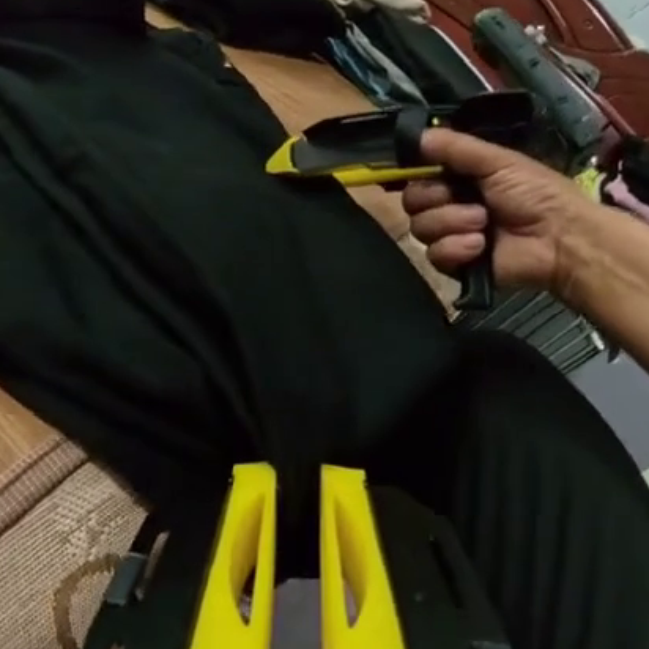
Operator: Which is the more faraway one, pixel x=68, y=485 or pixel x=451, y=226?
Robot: pixel x=451, y=226
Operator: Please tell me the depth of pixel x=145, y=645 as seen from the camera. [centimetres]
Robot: about 5.7 cm
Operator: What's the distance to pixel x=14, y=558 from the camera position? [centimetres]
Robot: about 12.3 cm
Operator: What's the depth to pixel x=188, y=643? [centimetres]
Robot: about 5.9 cm
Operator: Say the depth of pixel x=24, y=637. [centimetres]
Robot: about 10.6 cm
